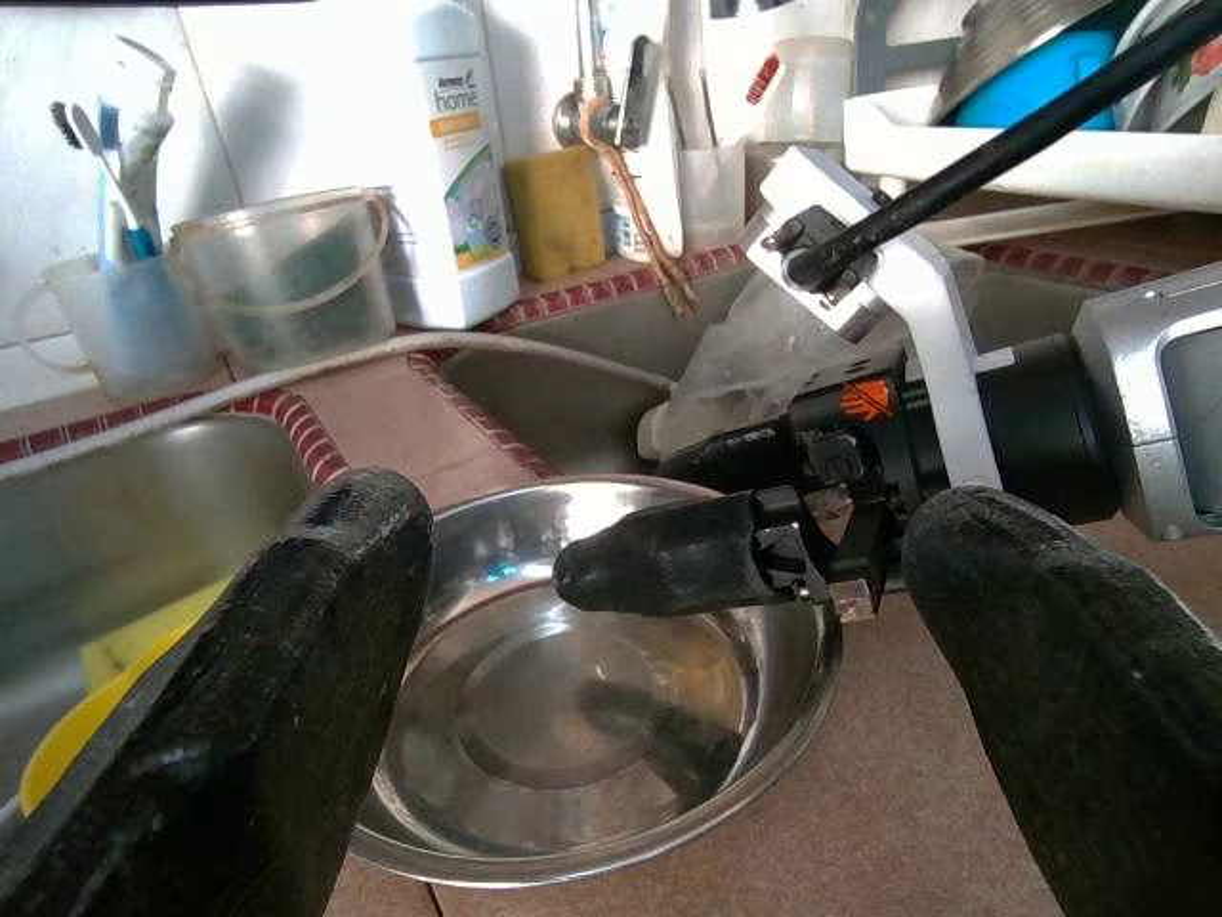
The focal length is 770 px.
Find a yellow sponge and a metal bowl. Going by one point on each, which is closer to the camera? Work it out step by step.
Yellow sponge: at (554, 191), depth ≈ 57.5 cm
Metal bowl: at (566, 744), depth ≈ 19.9 cm
Depths: 19.9 < 57.5
Answer: metal bowl
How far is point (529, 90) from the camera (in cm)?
57.3
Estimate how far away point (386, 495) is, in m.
0.092
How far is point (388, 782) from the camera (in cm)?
19.4
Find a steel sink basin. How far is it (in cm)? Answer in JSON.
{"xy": [111, 533], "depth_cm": 44.4}
